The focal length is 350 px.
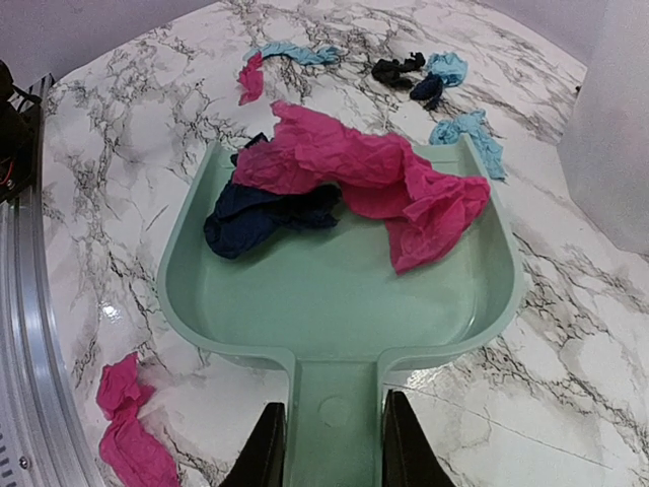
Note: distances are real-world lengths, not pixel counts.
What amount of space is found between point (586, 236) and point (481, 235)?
18.1 centimetres

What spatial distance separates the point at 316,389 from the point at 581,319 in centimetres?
22.1

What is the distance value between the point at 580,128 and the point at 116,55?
2.035 feet

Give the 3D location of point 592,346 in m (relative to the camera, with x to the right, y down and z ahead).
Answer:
(0.200, 0.076, 0.190)

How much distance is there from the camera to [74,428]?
18.7cm

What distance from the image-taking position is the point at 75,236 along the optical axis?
0.268 metres

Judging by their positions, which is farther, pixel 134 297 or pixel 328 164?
pixel 134 297

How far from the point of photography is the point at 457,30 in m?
0.396

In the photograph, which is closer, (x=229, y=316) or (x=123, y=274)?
(x=229, y=316)

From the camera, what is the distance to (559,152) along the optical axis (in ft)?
0.898

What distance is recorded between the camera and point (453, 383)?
0.631 ft

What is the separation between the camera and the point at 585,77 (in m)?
0.211

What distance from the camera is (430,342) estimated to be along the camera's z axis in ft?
0.420

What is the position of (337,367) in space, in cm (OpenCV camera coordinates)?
(0.6, 3.8, 10.0)

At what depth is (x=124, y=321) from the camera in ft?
0.743

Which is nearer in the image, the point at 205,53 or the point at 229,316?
the point at 229,316

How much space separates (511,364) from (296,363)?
0.169 m

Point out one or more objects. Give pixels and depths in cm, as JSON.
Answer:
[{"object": "dark blue scrap", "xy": [253, 217], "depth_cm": 14.6}, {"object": "mint-green dustpan", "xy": [335, 304], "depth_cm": 14.0}, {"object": "big pink scrap", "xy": [375, 172], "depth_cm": 13.6}]
